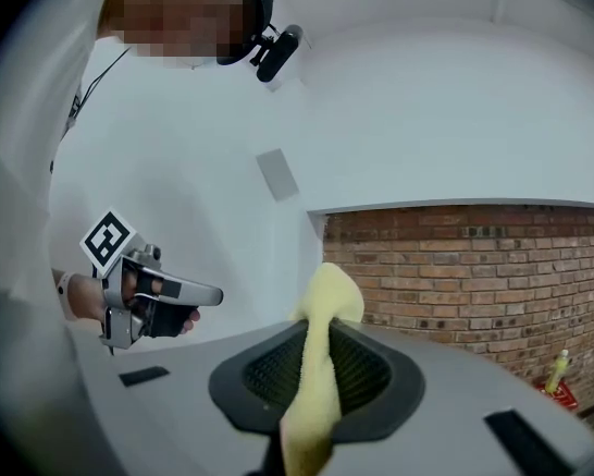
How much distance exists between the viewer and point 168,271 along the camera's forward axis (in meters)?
0.433

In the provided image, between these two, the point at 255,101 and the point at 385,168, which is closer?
the point at 385,168

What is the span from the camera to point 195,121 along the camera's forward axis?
0.501m

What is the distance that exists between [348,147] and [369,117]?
0.200 m

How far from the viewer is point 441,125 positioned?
0.471 meters

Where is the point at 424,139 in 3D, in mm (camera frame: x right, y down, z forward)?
(519, -420, 510)

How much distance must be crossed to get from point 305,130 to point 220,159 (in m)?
0.498

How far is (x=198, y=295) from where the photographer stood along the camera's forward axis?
193 mm

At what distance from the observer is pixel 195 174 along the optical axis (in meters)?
0.519

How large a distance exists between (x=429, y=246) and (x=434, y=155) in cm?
39.1

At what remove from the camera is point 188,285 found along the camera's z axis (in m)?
0.186

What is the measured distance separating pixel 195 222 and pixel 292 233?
15.53 inches

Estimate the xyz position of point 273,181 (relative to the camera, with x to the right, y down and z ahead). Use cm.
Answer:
(-11.3, -26.5, 76.2)

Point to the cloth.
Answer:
(318,377)

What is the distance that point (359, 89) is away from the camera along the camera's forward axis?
0.689m

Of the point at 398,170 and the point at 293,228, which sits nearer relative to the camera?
the point at 398,170

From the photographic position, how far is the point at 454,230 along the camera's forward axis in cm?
52.8
